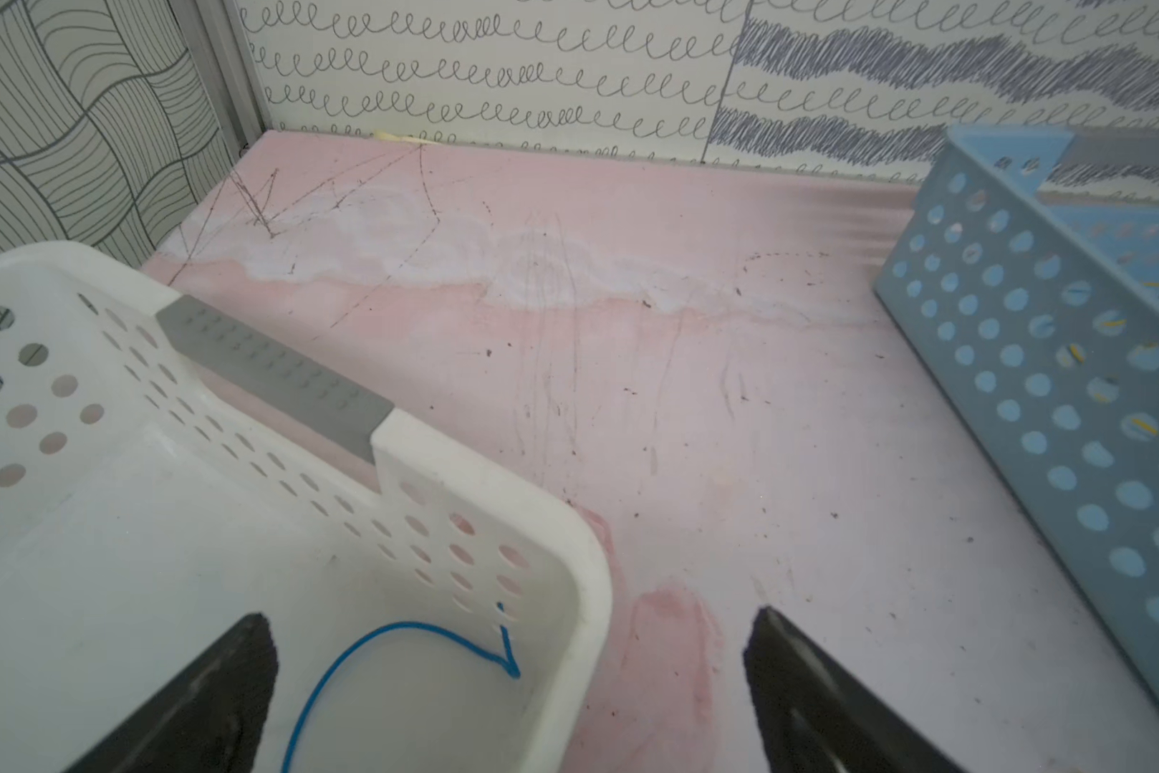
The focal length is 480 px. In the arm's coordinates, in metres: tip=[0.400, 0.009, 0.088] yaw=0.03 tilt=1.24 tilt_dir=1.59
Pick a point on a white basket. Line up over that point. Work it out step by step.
White basket: at (576, 567)
Where the gripper would land: (504, 719)
Offset right in the image ≈ 0.013 m
Offset up in the image ≈ 0.014 m
Image right, in the arm's axes = (cos(yaw), sin(yaw)) = (cos(0.03), sin(0.03)) = (1.000, 0.030)
Image up, in the arm's axes = (-sin(yaw), cos(yaw)) = (-0.030, 1.000)
Move = offset right × image right + offset up × image up = 0.013 × (1.000, 0.030) + 0.014 × (-0.030, 1.000) = (0.013, 0.014) m
Target = tip + move = (0.400, 0.009) + (0.013, 0.014) = (0.413, 0.023) m
Length of the move = √(0.013² + 0.014²) = 0.019 m
Already lined up (within 0.02 m)? 0.019 < 0.02, so yes
